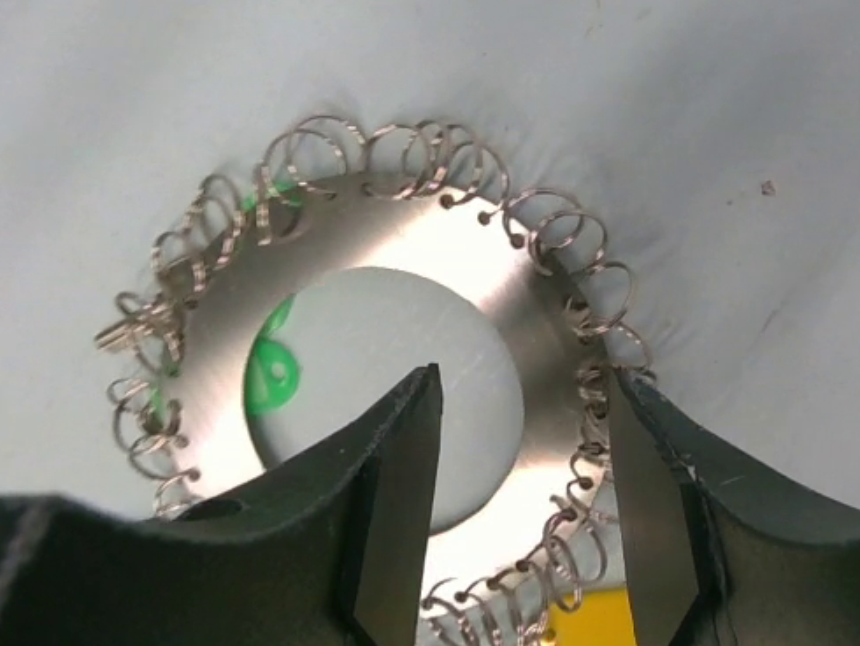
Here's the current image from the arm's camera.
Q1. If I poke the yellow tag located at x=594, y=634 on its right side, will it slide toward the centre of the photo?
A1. Yes

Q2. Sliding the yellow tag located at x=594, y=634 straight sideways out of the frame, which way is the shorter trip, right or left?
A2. Right

